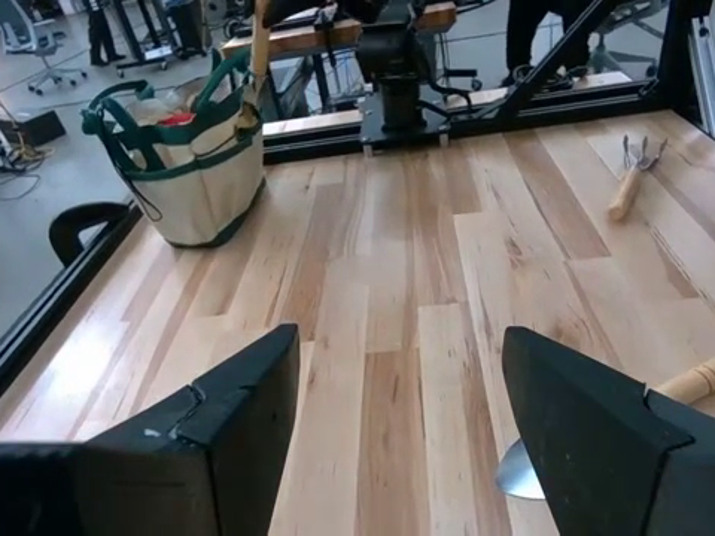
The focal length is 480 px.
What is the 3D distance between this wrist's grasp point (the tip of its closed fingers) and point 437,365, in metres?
0.27

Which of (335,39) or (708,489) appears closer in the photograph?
(708,489)

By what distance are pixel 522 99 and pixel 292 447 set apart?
55.6 cm

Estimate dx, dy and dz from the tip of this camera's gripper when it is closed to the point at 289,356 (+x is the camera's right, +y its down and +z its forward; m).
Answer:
(-0.025, -0.003, -0.017)

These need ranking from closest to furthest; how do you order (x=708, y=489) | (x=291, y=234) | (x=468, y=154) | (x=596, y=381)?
(x=708, y=489)
(x=596, y=381)
(x=291, y=234)
(x=468, y=154)

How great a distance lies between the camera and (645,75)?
2.266 feet

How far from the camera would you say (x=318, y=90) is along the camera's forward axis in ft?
7.54

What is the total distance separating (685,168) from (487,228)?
0.795 ft

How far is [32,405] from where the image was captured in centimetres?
40.3

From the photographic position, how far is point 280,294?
0.47 metres

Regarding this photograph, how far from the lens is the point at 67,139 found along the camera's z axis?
169.47 inches

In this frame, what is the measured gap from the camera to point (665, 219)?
18.03 inches

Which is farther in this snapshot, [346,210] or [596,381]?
[346,210]

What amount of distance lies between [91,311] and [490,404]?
407 millimetres

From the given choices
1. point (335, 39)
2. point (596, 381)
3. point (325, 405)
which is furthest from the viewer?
point (335, 39)

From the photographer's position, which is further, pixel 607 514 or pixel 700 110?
pixel 700 110

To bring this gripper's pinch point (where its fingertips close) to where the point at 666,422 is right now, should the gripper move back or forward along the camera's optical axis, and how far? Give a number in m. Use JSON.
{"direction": "back", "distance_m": 0.046}

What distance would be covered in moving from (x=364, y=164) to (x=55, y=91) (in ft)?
18.47

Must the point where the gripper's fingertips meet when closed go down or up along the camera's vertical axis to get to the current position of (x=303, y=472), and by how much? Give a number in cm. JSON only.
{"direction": "down", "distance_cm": 11.3}

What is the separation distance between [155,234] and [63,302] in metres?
0.14

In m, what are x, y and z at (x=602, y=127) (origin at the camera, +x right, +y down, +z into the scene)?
(0.333, -0.191, 0.647)

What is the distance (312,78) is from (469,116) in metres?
1.86

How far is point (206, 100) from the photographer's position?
50.2cm

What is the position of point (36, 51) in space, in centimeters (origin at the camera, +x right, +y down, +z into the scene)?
(-341.7, -230.7, 515.5)

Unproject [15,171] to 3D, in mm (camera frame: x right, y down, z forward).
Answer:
(-2686, -754, 3803)

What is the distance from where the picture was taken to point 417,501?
0.28 meters

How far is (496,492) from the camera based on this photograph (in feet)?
0.91
